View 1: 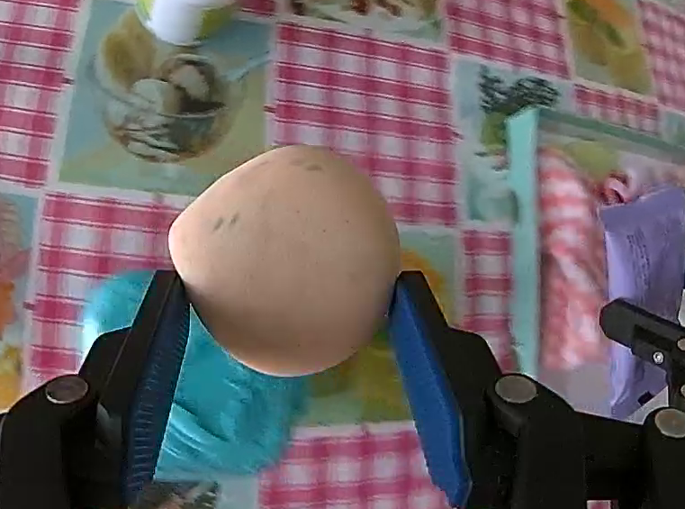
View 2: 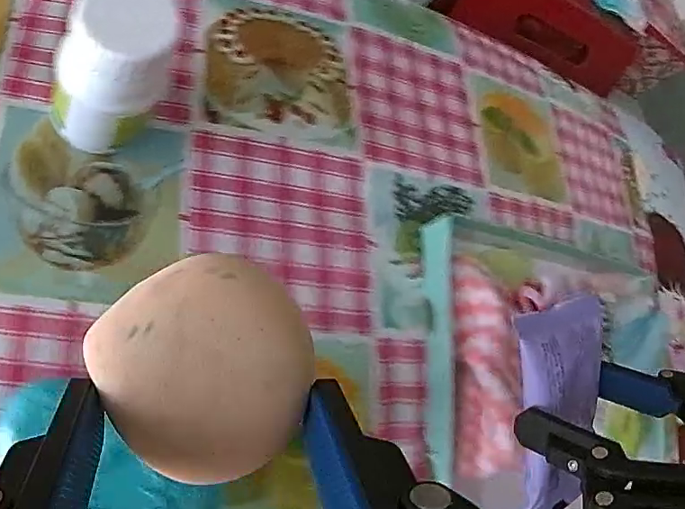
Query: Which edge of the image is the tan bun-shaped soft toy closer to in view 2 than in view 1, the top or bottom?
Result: bottom
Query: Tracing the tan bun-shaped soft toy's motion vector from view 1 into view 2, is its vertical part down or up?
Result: down
